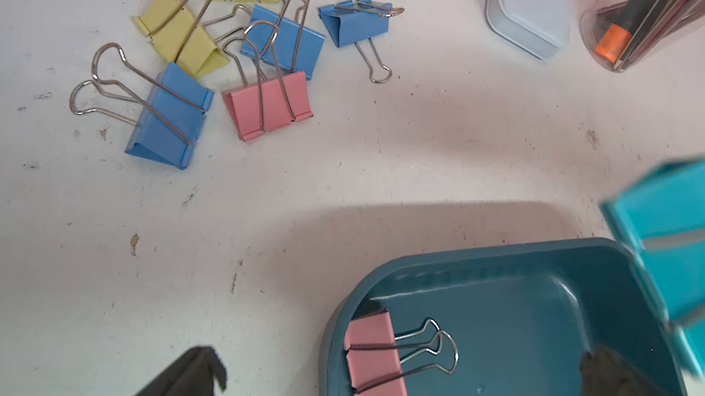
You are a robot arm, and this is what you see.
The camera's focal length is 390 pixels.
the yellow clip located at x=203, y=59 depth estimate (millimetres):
246
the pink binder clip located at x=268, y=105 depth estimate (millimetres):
259
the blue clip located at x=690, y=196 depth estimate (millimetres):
106
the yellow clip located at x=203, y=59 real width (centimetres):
3.0
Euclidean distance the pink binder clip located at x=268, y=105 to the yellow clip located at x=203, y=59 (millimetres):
47
